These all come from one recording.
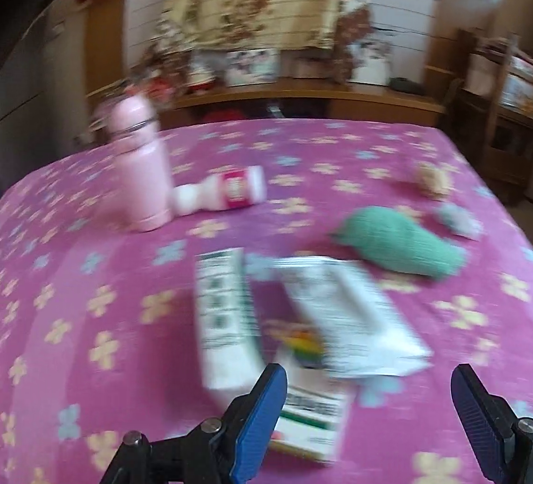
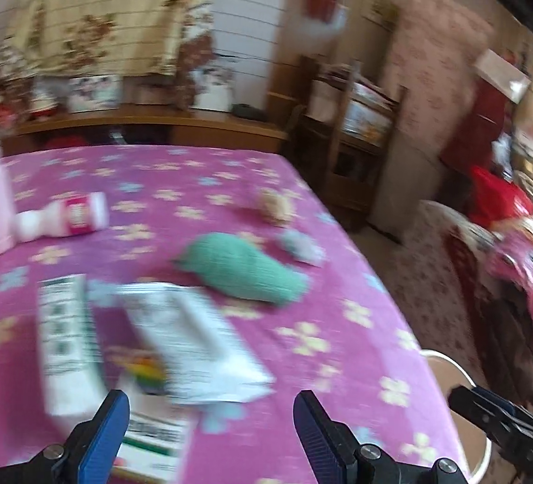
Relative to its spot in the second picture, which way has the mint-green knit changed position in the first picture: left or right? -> right
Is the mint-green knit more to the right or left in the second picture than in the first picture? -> left
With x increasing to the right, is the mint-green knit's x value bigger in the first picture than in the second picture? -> yes
